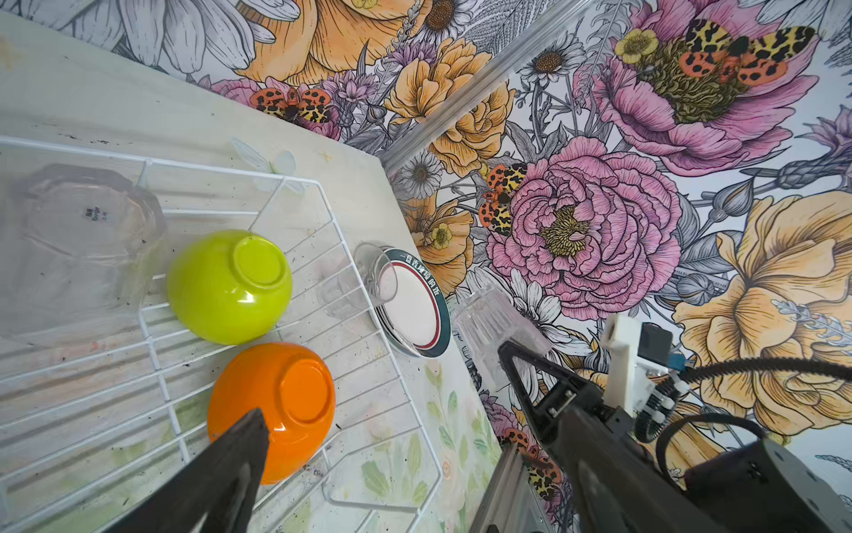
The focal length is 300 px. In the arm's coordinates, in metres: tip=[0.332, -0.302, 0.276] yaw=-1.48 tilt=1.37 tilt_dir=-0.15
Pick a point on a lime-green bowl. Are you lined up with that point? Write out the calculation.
Lime-green bowl: at (229, 280)
Where the gripper would land if lowered vertically: (135, 519)
Error right in the picture ≈ -0.033 m, after correcting for the viewing angle (in raw pixels, the point is right of the landing spot)
Error up in the picture ≈ 0.144 m
Picture right, in the arm's axes = (cos(yaw), sin(yaw)) = (cos(-1.48), sin(-1.48)) = (0.091, -0.996)
Picture up, in the arm's axes = (-sin(yaw), cos(yaw)) = (0.996, 0.091)
Move = error right × picture right + error up × picture up = -0.033 × (0.091, -0.996) + 0.144 × (0.996, 0.091) = (0.140, 0.046) m
New position = tip + move = (0.332, -0.302) + (0.140, 0.046) = (0.472, -0.256) m
Distance to move = √(0.140² + 0.046²) = 0.147 m
Lined up (within 0.02 m)? 0.147 ≥ 0.02, so no
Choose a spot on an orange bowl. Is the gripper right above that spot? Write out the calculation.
Orange bowl: at (276, 378)
Where the gripper would land if lowered vertically: (135, 519)
Error right in the picture ≈ 0.035 m
Error up in the picture ≈ 0.084 m
Picture right, in the arm's axes = (cos(yaw), sin(yaw)) = (cos(-1.48), sin(-1.48)) = (0.091, -0.996)
Picture up, in the arm's axes = (-sin(yaw), cos(yaw)) = (0.996, 0.091)
Move = error right × picture right + error up × picture up = 0.035 × (0.091, -0.996) + 0.084 × (0.996, 0.091) = (0.087, -0.027) m
New position = tip + move = (0.332, -0.302) + (0.087, -0.027) = (0.419, -0.329) m
Distance to move = √(0.087² + (-0.027)²) = 0.091 m
Lined up (within 0.02 m)? 0.091 ≥ 0.02, so no
